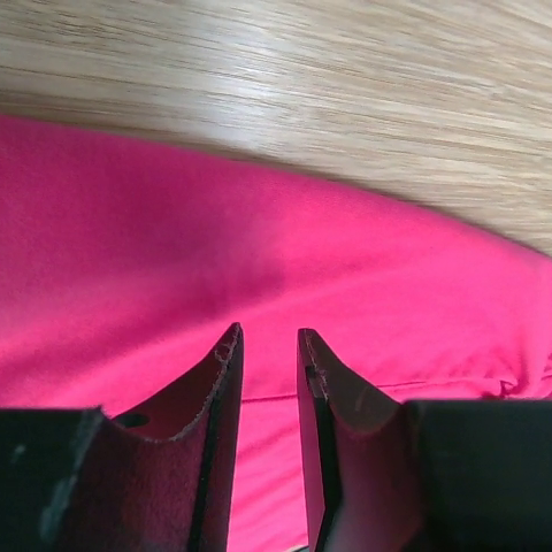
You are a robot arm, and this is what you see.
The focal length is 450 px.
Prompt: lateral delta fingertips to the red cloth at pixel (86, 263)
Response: Maybe 5.1 centimeters to the left.

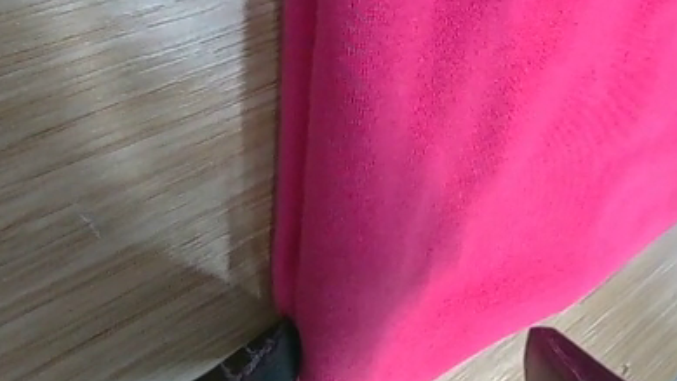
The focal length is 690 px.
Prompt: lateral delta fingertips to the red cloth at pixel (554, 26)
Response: Maybe 3.0 centimeters to the right.

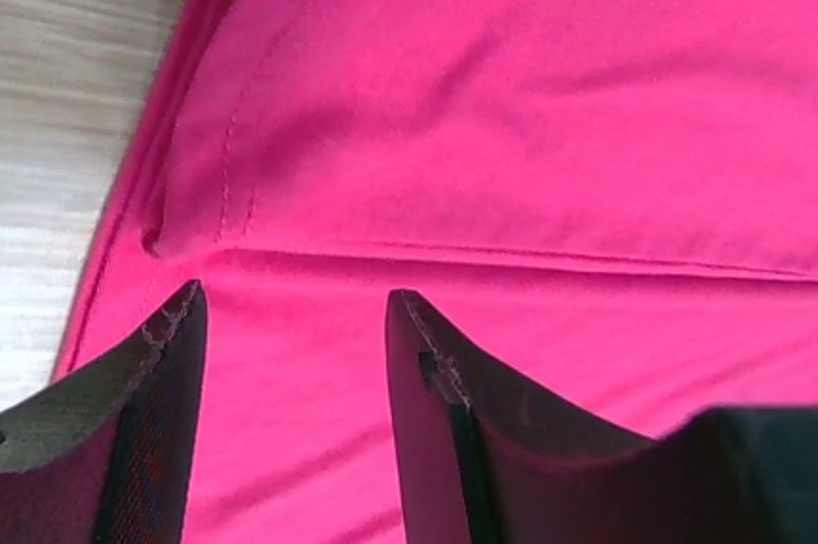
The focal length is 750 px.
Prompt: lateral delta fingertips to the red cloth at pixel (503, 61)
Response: Maybe 4.7 centimeters to the right.

